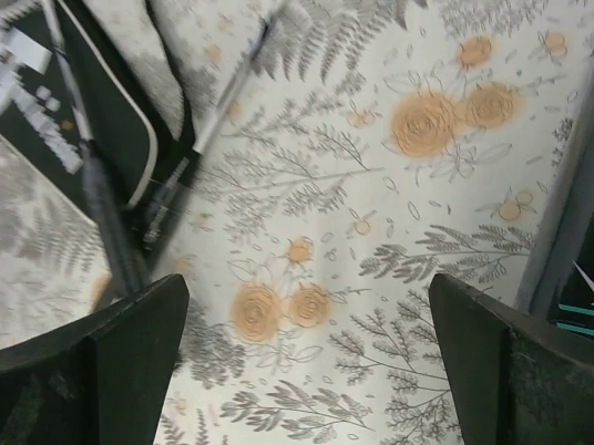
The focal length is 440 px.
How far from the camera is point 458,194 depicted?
26.3 cm

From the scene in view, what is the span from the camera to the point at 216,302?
0.32 m

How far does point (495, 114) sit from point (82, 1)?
1.423 feet

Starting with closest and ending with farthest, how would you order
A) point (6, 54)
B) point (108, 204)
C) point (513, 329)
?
point (513, 329)
point (108, 204)
point (6, 54)

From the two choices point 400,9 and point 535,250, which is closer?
point 535,250

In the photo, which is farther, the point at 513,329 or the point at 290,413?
the point at 290,413

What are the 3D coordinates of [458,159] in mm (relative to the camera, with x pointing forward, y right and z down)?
(267, 100, -39)

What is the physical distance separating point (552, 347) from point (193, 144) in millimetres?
313

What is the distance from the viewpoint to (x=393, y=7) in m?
0.31

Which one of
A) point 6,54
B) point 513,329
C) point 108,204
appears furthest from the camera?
point 6,54

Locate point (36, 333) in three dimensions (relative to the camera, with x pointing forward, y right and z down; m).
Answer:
(0.404, -0.242, 0.103)

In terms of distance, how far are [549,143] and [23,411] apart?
27.0 cm

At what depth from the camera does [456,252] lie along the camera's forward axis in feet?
0.84

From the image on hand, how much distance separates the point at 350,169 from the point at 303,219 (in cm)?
4.8

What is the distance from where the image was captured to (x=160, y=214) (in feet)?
1.12

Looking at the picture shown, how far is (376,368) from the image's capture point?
0.869ft

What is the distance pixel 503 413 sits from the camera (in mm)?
93

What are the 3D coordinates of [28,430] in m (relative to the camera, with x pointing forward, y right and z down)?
(0.069, -0.043, 0.033)

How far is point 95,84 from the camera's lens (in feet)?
1.32

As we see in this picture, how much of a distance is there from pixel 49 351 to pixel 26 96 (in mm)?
461

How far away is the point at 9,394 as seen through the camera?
65 millimetres

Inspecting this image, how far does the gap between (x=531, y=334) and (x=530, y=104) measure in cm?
21.0
